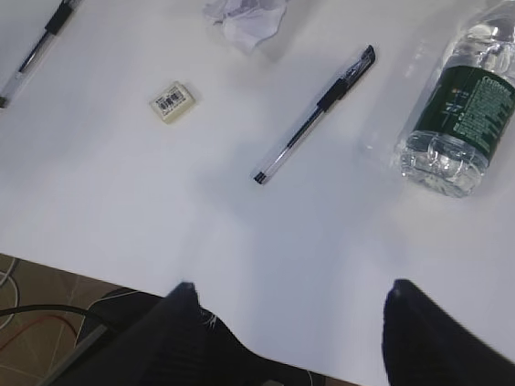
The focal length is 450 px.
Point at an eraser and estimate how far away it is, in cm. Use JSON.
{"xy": [172, 100], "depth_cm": 38.9}
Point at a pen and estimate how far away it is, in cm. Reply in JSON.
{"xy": [315, 118], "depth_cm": 38.0}
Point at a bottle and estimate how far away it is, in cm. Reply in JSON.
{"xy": [466, 102], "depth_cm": 31.3}
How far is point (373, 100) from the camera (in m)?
0.381
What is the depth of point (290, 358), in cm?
35.7
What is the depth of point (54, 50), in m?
0.422
